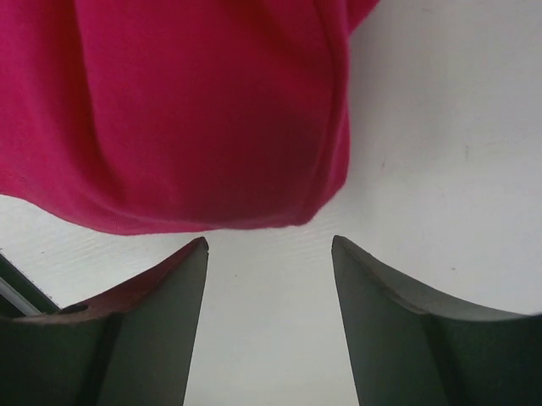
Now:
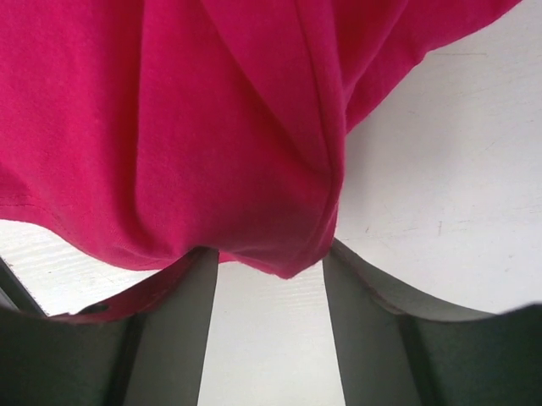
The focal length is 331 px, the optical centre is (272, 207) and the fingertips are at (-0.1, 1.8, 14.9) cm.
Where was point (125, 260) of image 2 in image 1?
[107, 221]
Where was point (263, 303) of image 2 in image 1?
[274, 261]
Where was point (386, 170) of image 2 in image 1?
[398, 89]
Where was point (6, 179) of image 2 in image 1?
out of view
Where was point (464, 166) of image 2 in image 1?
[491, 73]
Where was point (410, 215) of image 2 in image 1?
[430, 141]
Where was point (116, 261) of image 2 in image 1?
[99, 225]
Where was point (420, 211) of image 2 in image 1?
[442, 136]
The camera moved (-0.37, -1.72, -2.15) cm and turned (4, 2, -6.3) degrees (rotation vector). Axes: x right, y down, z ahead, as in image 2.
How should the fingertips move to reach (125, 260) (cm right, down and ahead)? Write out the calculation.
Same point in image 1: (107, 221)
Lens distortion: small
Without the rotation = (107, 221) rotated by (-4, -2, 6.3) degrees = (90, 225)
Shift in x = 90 − 125 = -35 px
Pixels from centre = 90 − 272 = -182 px
Depth = (focal length × move right − pixels from centre × move ahead) ÷ shift = (331 × (-0.37) − (-182) × (-2.15)) ÷ (-35) = (-122.47 − 391.3) ÷ (-35) = -513.77 ÷ (-35) = 14.7 cm
Right of the camera = (x − centre x) × depth ÷ focal length = (125 − 272) × 14.7 ÷ 331 = -6.5 cm
Down from the camera = (y − centre y) × depth ÷ focal length = (260 − 207) × 14.7 ÷ 331 = 2.4 cm
From the fingertips = (right, down, depth) − fingertips = (-6.5, 2.4, 14.7) − (-0.1, 1.8, 14.9) = (-6.4, 0.6, -0.2) cm
Between the fingers? no
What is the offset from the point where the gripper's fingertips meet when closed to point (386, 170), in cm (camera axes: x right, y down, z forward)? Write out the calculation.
Same point in image 1: (398, 89)
Lens distortion: small
Without the rotation = (398, 89) rotated by (-4, -2, 6.3) degrees = (393, 129)
Shift in y = 129 − 170 = -41 px
Pixels from centre = 129 − 207 = -78 px
Depth = (focal length × move down − pixels from centre × move ahead) ÷ shift = (331 × (-1.72) − (-78) × (-2.15)) ÷ (-41) = (-569.32 − 167.7) ÷ (-41) = -737.02 ÷ (-41) = 18.0 cm
Right of the camera = (x − centre x) × depth ÷ focal length = (386 − 272) × 18.0 ÷ 331 = 6.2 cm
Down from the camera = (y − centre y) × depth ÷ focal length = (170 − 207) × 18.0 ÷ 331 = -2.0 cm
From the fingertips = (right, down, depth) − fingertips = (6.2, -2.0, 18.0) − (-0.1, 1.8, 14.9) = (6.3, -3.8, 3.1) cm
Between the fingers? no
